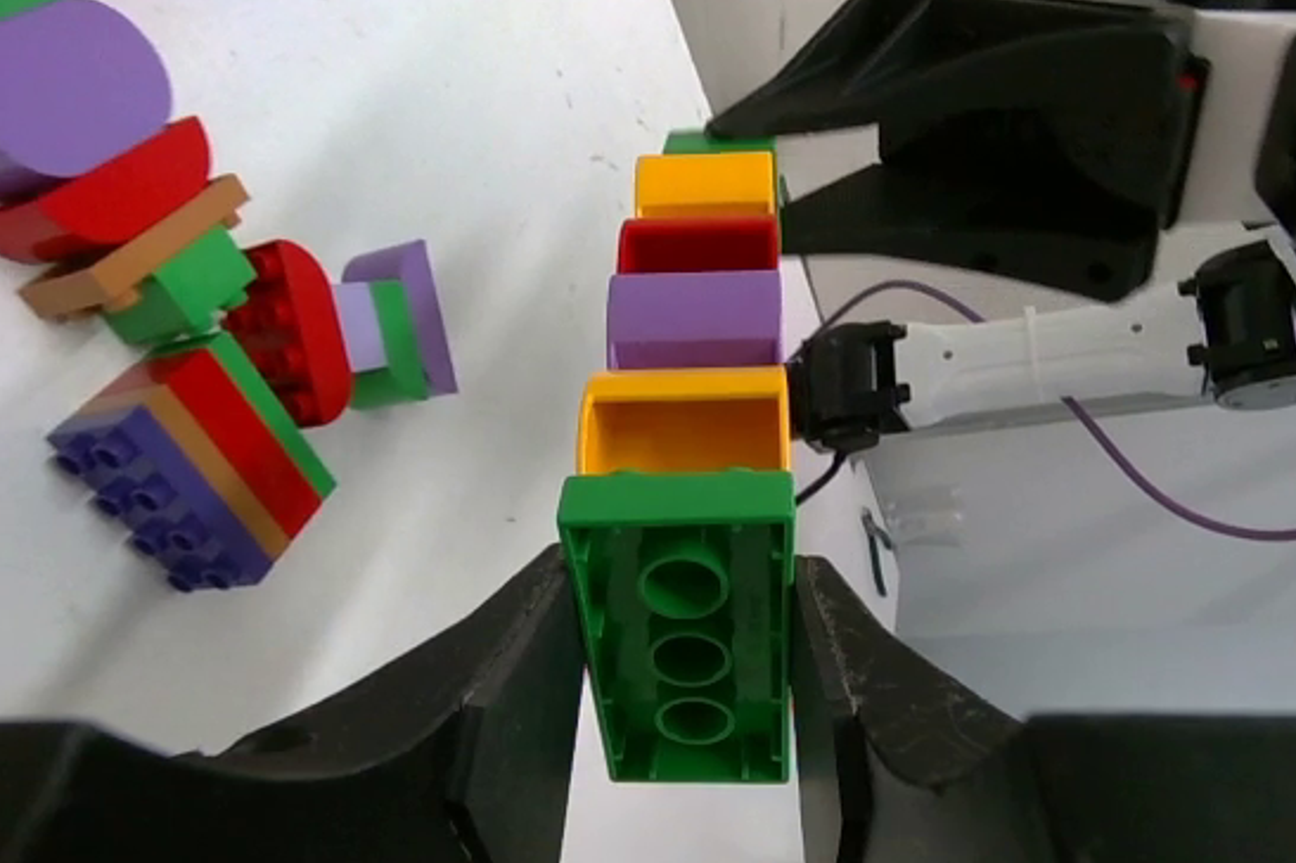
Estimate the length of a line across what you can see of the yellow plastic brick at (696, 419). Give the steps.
True span ≈ 3.2 cm
Edges: (580, 422), (786, 418)
Apparent span = √((786 - 580)² + (422 - 418)²) = 206 px
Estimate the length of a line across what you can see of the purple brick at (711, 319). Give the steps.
True span ≈ 3.1 cm
Edges: (606, 322), (779, 318)
Apparent span = √((779 - 606)² + (322 - 318)²) = 173 px
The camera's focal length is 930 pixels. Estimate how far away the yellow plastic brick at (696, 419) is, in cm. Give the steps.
Distance from the camera = focal length · true span / apparent span = 930 · 3.2 / 206 = 14.4 cm
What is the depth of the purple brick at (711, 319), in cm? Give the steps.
Distance from the camera = focal length · true span / apparent span = 930 · 3.1 / 173 = 16.7 cm
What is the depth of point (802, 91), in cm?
26.8
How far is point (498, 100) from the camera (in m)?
0.495
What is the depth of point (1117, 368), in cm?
59.3
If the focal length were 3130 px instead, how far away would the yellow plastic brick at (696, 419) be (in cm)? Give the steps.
Distance from the camera = focal length · true span / apparent span = 3130 · 3.2 / 206 = 48.6 cm
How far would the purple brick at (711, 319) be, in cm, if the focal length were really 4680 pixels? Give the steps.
Distance from the camera = focal length · true span / apparent span = 4680 · 3.1 / 173 = 83.9 cm
